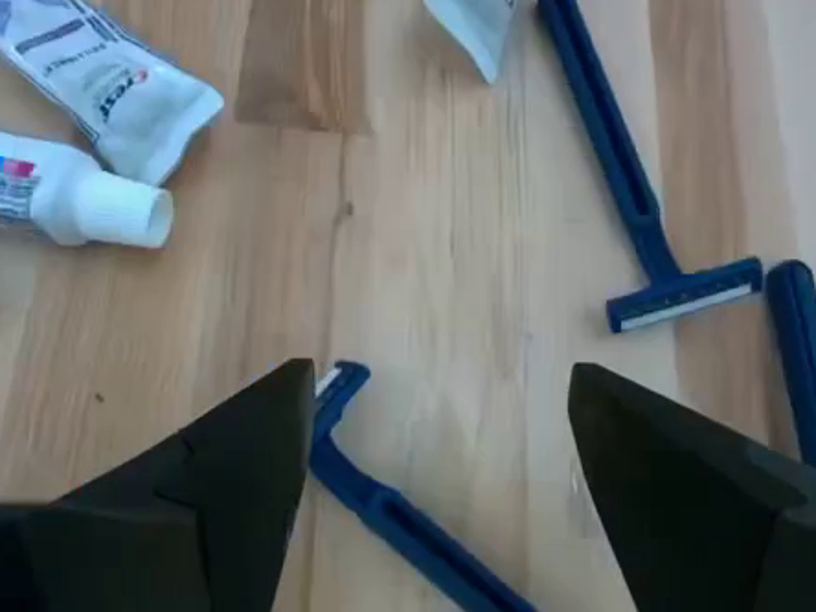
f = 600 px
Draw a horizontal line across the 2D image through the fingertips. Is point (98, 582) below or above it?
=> below
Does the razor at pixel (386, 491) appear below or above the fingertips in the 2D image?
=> below
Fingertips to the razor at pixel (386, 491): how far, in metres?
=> 0.051 metres
